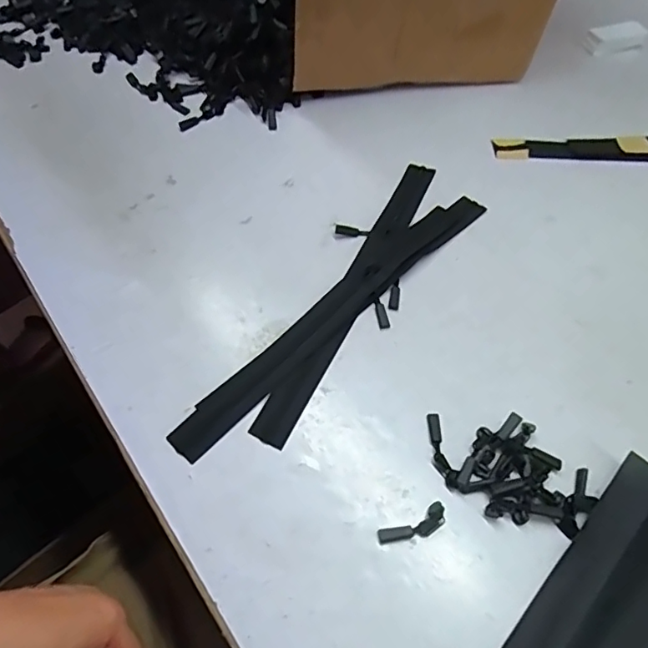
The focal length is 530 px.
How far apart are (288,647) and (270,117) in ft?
1.723

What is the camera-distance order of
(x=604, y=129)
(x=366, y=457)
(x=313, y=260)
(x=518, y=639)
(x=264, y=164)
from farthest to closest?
1. (x=604, y=129)
2. (x=264, y=164)
3. (x=313, y=260)
4. (x=366, y=457)
5. (x=518, y=639)

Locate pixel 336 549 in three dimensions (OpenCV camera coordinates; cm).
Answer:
(0.9, 15.8, 37.0)

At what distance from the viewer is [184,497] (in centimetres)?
38.6

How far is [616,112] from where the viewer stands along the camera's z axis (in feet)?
2.153

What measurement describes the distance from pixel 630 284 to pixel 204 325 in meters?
0.404

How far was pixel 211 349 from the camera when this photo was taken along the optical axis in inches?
17.78

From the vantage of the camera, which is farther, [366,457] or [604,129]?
[604,129]

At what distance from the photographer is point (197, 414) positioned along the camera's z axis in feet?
1.375

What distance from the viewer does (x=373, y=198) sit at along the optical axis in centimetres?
54.8

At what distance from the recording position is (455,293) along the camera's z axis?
49.4cm

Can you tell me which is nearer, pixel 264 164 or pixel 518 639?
pixel 518 639

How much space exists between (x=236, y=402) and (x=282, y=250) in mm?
160

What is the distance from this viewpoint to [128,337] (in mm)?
455

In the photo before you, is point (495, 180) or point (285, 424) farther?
point (495, 180)

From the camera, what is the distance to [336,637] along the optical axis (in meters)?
0.346

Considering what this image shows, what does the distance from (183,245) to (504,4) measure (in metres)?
0.438

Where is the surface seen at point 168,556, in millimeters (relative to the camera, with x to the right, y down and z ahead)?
(-141, 210, 477)

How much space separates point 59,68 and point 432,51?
0.448 meters

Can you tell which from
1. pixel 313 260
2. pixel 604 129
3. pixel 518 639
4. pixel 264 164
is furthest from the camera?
pixel 604 129

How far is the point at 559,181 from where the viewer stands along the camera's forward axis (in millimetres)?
580

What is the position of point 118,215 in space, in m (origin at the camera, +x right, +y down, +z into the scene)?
(-0.206, -0.109, 0.529)

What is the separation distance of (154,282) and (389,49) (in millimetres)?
372
